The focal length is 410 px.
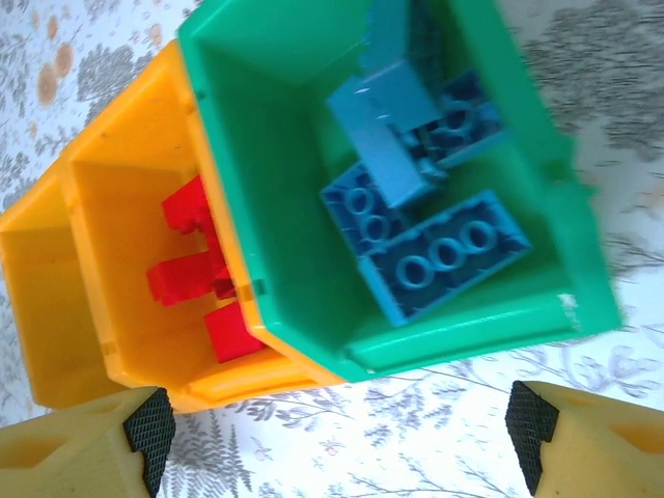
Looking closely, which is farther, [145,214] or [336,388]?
[145,214]

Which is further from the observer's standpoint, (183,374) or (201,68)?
(183,374)

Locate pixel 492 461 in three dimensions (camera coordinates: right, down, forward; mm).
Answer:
(78, 106, 200)

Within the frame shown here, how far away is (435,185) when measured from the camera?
17.9cm

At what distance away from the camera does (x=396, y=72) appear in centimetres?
15.0

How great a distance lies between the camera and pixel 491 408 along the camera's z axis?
198mm

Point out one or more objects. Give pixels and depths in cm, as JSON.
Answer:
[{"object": "green container", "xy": [280, 187], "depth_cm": 19.0}]

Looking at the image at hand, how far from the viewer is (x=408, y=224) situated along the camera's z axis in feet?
0.620

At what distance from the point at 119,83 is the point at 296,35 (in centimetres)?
22.2

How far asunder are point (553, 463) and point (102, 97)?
41.3 cm

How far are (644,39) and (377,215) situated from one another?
0.415 ft

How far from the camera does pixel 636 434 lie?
0.069 m

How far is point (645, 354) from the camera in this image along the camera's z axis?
16.4 centimetres

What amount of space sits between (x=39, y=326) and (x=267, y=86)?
0.833 feet

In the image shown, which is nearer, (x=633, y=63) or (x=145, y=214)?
(x=633, y=63)

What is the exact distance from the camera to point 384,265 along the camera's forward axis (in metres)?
0.164

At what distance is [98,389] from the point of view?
1.051ft

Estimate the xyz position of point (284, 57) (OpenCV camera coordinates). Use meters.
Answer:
(-0.026, -0.099, 0.209)
